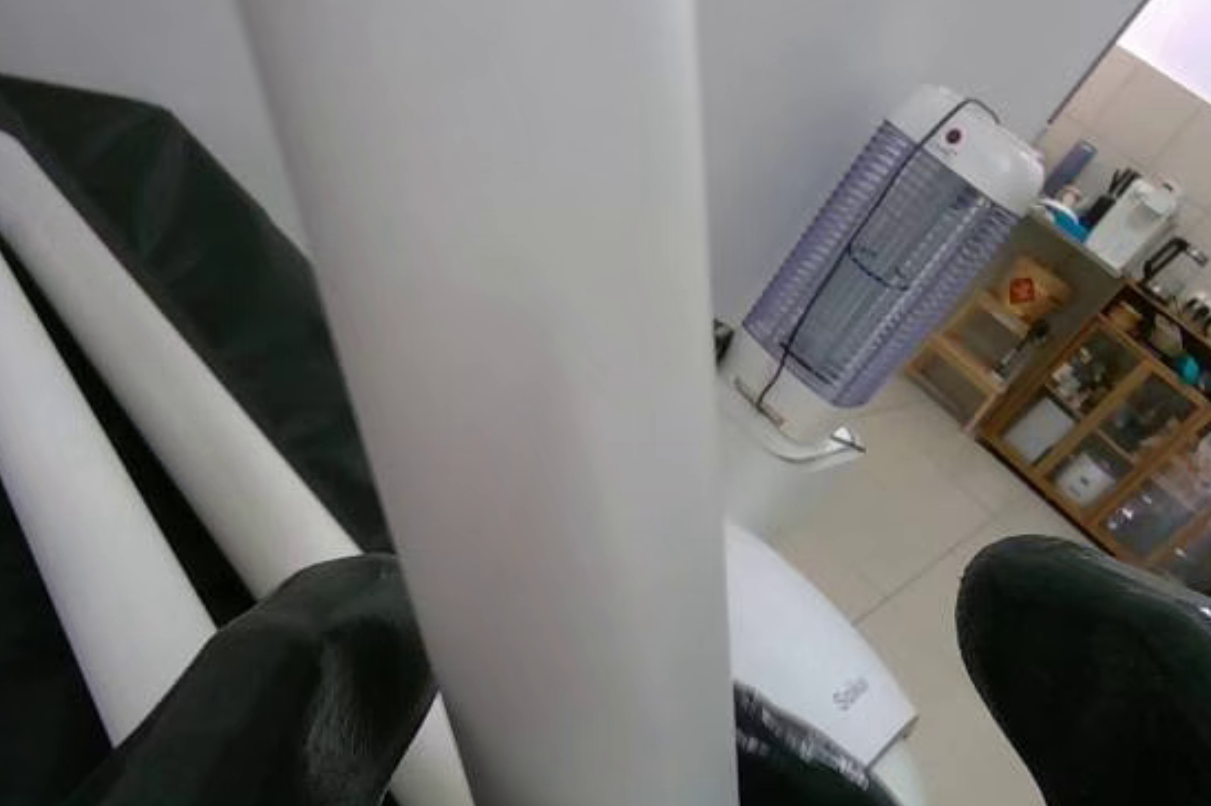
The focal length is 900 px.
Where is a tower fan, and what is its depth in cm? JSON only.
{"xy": [942, 182], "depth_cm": 90.3}
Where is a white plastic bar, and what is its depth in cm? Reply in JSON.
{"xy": [270, 524], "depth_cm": 25.4}
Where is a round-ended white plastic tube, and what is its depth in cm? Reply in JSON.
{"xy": [496, 151], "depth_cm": 5.6}
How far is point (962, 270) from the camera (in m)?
0.966
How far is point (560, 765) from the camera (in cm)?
7.5
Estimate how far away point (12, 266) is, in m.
0.310
